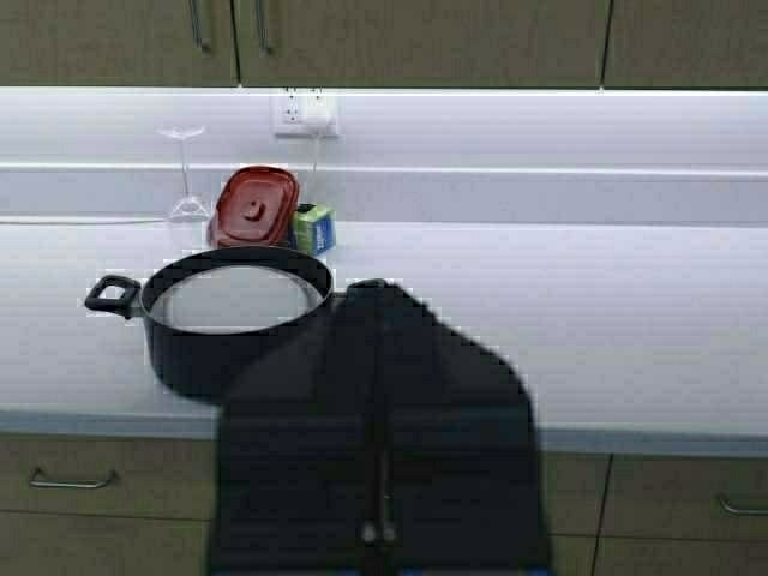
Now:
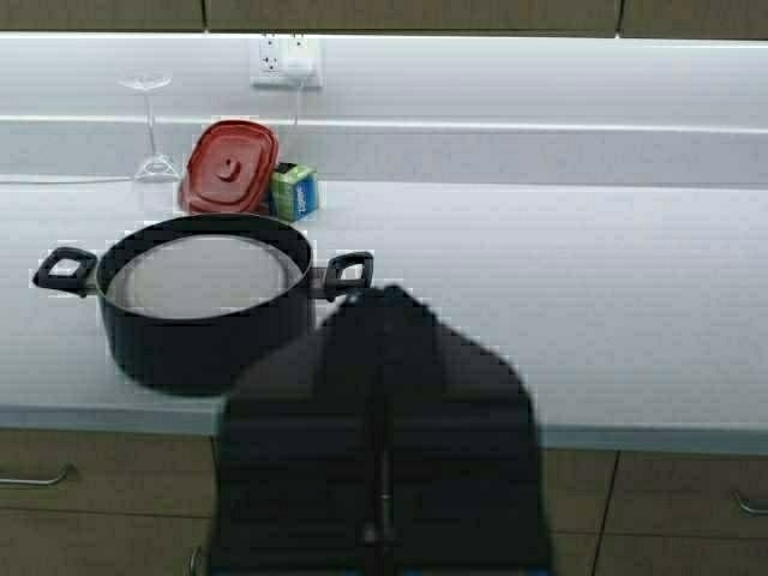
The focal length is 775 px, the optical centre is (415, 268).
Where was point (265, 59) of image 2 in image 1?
[287, 111]
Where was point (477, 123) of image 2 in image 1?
[481, 167]
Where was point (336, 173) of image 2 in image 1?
[352, 213]
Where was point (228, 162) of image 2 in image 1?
[253, 204]
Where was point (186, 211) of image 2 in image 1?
[215, 248]
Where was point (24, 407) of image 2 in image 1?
[77, 414]
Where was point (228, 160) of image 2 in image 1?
[253, 201]
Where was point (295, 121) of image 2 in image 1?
[314, 167]
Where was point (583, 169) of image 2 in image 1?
[581, 209]
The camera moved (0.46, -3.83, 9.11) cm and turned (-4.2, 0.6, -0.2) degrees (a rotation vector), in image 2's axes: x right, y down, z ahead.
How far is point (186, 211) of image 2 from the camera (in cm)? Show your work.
In image 1: (215, 248)
Lens distortion: small
With the camera's turn undone = (215, 248) rotated by (4.2, -0.6, 0.2) degrees = (206, 190)
Parallax in y = 190 - 211 = -21 px
Pixels from centre = 190 - 268 = -78 px
Depth = (focal length · move down - pixels from centre · move ahead) / parallax = (775 · (-3.83) - (-78) · 9.11) / (-21) = (-2968.25 - (-710.58)) / (-21) = -2257.67 / (-21) = 107.5 cm
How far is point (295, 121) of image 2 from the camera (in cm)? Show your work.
In image 1: (314, 167)
Lens distortion: small
With the camera's turn undone = (314, 167) rotated by (4.2, -0.6, 0.2) degrees = (305, 108)
Parallax in y = 108 - 121 = -13 px
Pixels from centre = 108 - 268 = -160 px
Depth = (focal length · move down - pixels from centre · move ahead) / parallax = (775 · (-3.83) - (-160) · 9.11) / (-13) = (-2968.25 - (-1457.6)) / (-13) = -1510.65 / (-13) = 116.2 cm
